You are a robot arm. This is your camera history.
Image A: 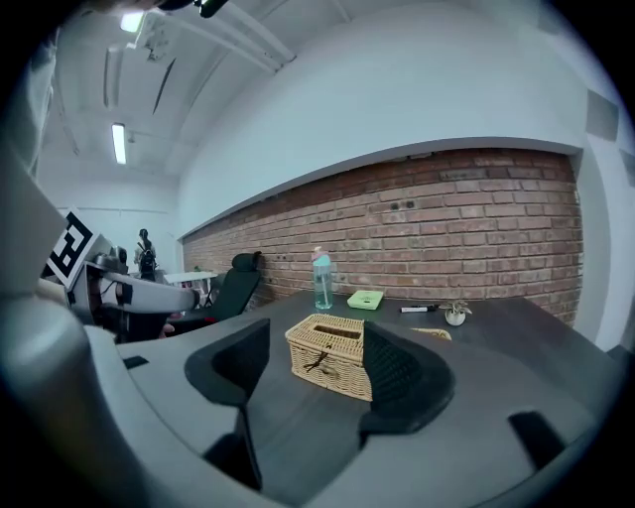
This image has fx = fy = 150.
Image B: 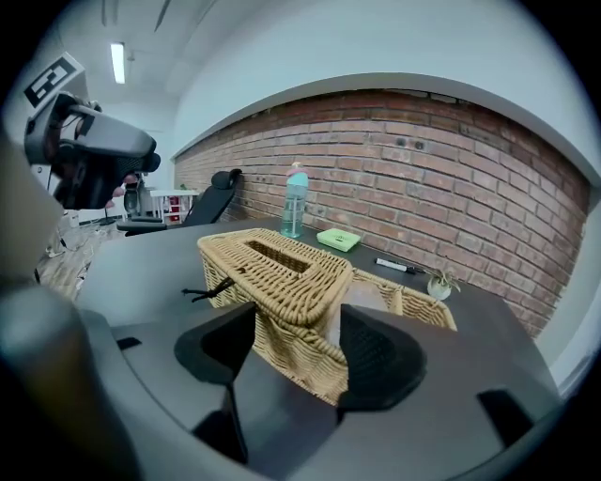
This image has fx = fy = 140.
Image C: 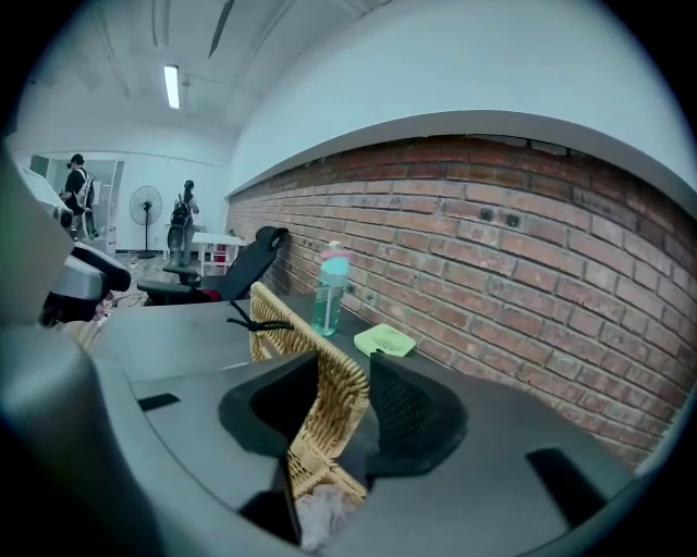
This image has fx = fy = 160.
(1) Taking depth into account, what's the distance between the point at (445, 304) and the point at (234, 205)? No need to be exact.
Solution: Approximately 140 in
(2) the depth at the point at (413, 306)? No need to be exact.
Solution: Approximately 20 in
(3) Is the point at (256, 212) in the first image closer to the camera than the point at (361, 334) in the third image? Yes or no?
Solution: No
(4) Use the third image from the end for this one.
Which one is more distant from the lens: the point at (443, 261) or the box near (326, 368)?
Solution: The point at (443, 261)
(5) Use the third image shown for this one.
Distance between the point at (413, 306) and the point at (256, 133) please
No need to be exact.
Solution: Approximately 97 in
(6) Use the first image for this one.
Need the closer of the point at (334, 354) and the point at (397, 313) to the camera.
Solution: The point at (334, 354)
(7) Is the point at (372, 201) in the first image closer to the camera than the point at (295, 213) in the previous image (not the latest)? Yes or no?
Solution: No
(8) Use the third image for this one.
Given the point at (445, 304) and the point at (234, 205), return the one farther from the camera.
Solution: The point at (234, 205)
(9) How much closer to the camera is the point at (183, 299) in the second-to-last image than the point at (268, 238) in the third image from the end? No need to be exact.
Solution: 38 in
